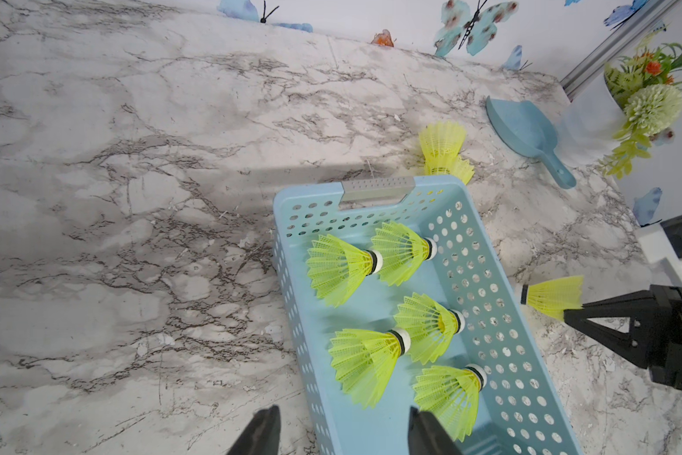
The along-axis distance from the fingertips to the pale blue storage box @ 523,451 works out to 0.113 metres.
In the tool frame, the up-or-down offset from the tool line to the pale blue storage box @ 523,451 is 0.201 metres down.
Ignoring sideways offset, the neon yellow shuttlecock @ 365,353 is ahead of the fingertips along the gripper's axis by 0.134 metres.
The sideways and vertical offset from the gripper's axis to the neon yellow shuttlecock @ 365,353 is 0.021 metres right and 0.102 metres down.
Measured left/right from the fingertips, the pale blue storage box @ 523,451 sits 0.176 metres right.
